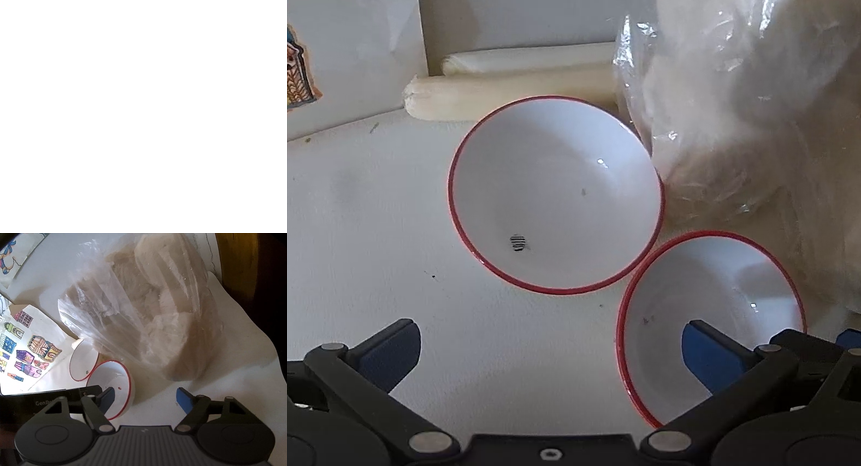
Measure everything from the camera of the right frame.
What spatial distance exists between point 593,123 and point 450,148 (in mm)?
77

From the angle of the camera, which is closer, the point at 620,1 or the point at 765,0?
the point at 765,0

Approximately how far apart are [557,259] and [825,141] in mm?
133

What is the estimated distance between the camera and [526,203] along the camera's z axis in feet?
0.66

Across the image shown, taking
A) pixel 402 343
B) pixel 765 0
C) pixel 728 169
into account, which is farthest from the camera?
pixel 728 169

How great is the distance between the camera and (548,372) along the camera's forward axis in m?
0.18

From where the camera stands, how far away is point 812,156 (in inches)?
6.00

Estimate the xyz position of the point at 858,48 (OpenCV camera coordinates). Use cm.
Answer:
(9.0, -5.6, 9.4)

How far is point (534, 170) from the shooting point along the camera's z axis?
8.02 inches

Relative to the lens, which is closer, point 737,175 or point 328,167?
point 737,175

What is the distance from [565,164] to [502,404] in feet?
0.39

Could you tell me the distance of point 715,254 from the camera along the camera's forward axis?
17.6 centimetres

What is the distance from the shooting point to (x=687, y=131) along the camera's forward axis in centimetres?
15.0

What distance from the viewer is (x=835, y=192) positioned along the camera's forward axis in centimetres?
15.7

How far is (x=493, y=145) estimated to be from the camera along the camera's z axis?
0.595ft

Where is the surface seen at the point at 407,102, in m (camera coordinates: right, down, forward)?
(-0.084, -0.067, 0.188)

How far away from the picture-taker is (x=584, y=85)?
20.5 cm

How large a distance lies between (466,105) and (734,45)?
13.7cm

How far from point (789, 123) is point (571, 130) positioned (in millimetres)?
100

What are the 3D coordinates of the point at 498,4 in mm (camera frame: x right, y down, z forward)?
(-36, -111, 173)

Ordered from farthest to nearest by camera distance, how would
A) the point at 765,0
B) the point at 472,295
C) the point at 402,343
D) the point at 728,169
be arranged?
the point at 472,295
the point at 728,169
the point at 402,343
the point at 765,0

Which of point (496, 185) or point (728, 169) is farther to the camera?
point (496, 185)

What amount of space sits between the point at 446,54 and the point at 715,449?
8.14 inches
